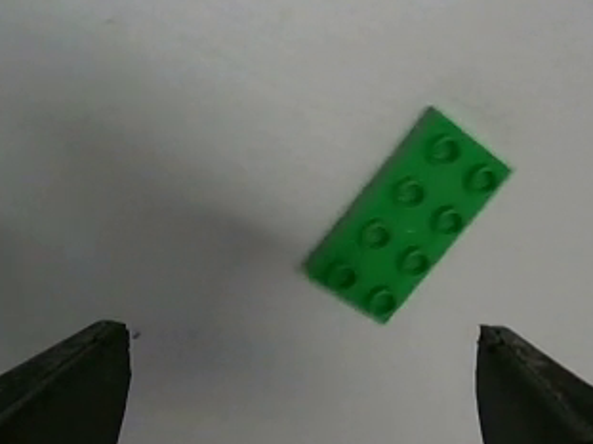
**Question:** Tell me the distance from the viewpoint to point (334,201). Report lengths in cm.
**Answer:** 22.9 centimeters.

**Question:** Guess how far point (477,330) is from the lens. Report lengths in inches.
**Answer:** 10.0 inches.

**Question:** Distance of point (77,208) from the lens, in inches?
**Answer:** 8.6 inches.

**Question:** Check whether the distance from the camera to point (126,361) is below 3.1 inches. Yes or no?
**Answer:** No.

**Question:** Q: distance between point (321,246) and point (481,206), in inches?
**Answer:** 2.0 inches.

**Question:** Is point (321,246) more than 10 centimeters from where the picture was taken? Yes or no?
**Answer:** Yes.

